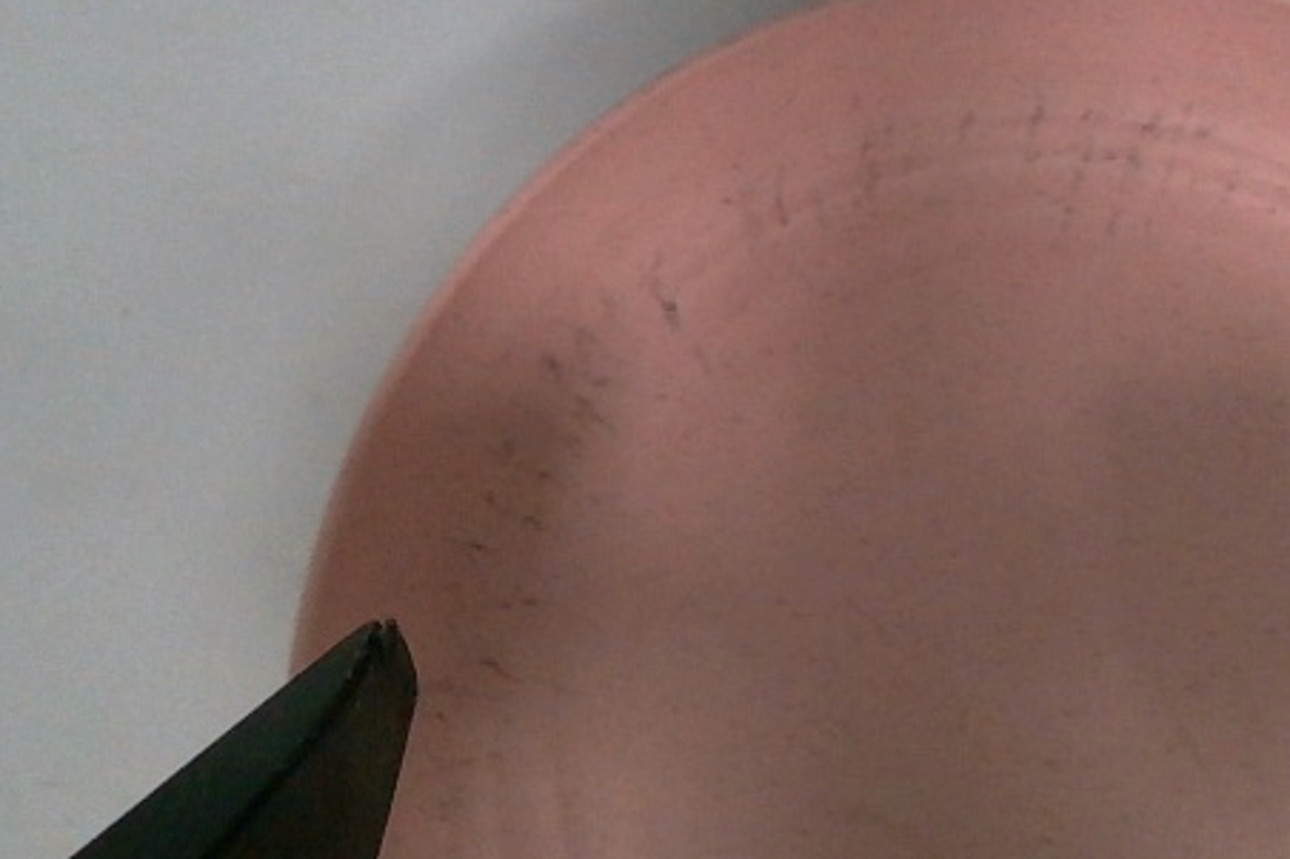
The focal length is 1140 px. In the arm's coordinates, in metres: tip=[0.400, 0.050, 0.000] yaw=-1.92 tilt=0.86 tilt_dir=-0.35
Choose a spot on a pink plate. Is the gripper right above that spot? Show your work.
Pink plate: at (880, 506)
Spot straight below the gripper: (795, 697)
Error right in the picture ≈ 0.014 m
Error up in the picture ≈ 0.029 m
Picture right, in the arm's axes = (cos(yaw), sin(yaw)) = (cos(-1.92), sin(-1.92)) = (-0.342, -0.940)
Picture up, in the arm's axes = (-sin(yaw), cos(yaw)) = (0.940, -0.342)
Move = error right × picture right + error up × picture up = 0.014 × (-0.342, -0.940) + 0.029 × (0.940, -0.342) = (0.022, -0.023) m
New position = tip + move = (0.400, 0.050) + (0.022, -0.023) = (0.422, 0.027) m
Distance to move = √(0.022² + (-0.023)²) = 0.032 m
Lined up (within 0.02 m)? 0.032 ≥ 0.02, so no
